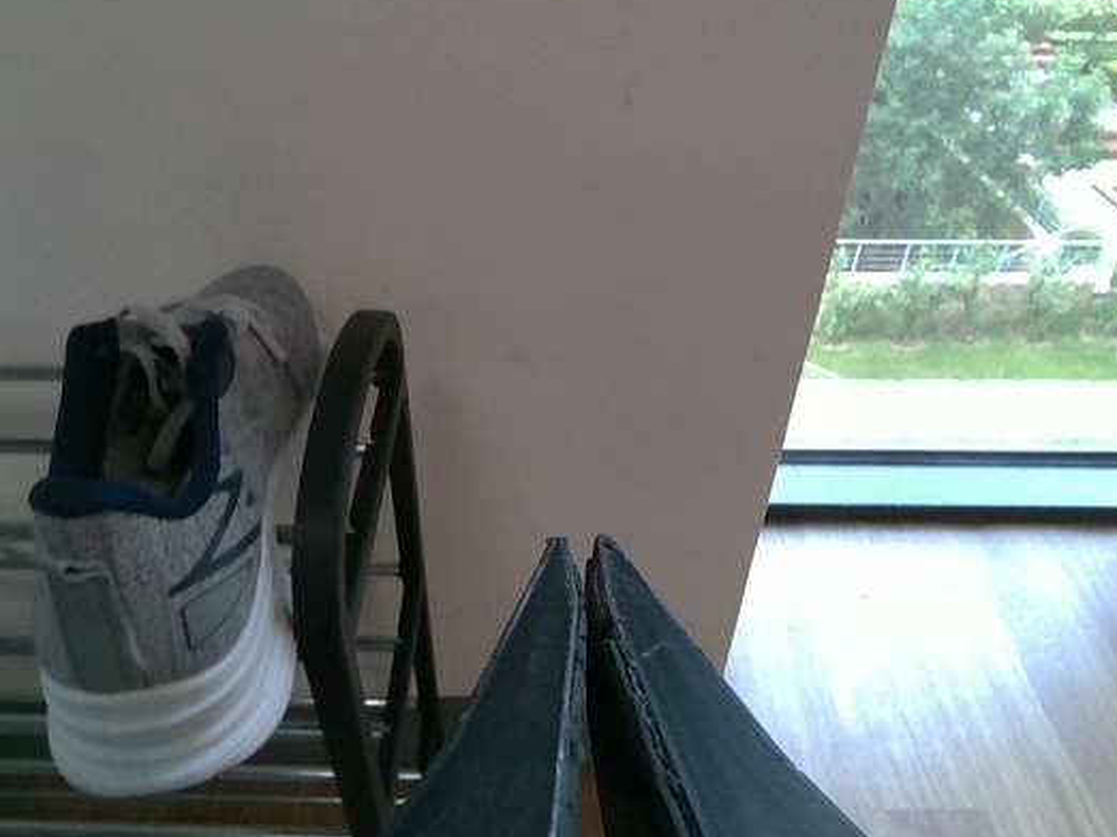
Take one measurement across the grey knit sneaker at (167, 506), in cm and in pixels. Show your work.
Physical span ≈ 18.3 cm
Endpoints: (143, 793), (185, 301)
Span in pixels = √((185 − 143)² + (793 − 301)²) = 494 px
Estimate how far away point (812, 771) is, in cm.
81.6
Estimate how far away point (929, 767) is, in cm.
82.0
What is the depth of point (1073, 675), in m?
0.91
